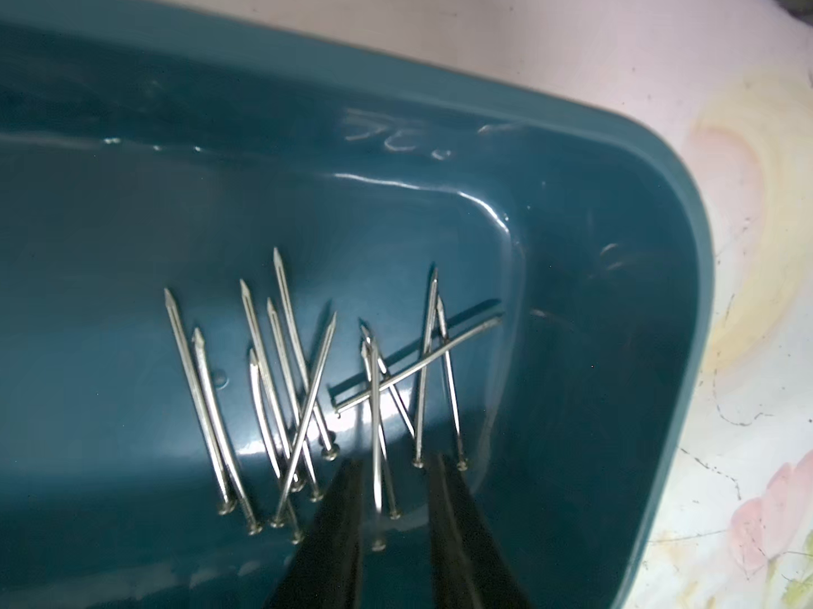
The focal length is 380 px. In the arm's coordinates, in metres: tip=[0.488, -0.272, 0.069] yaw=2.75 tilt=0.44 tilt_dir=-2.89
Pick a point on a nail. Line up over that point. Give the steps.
Nail: at (331, 450)
Going straight down, the gripper lands at: (354, 392)
Error right in the image ~ -0.009 m
Error up in the image ~ -0.020 m
Image right, in the arm's axes = (cos(yaw), sin(yaw)) = (cos(2.75), sin(2.75)) = (-0.924, 0.382)
Image up, in the arm's axes = (-sin(yaw), cos(yaw)) = (-0.382, -0.924)
Move = error right * image right + error up * image up = -0.009 * (-0.924, 0.382) + (-0.020) * (-0.382, -0.924) = (0.016, 0.015) m
Goal = tip + move = (0.488, -0.272) + (0.016, 0.015) = (0.504, -0.257) m
Length of the move = sqrt(0.016**2 + 0.015**2) = 0.022 m
Lined up before moving (within 0.02 m)? 0.022 >= 0.02, so no
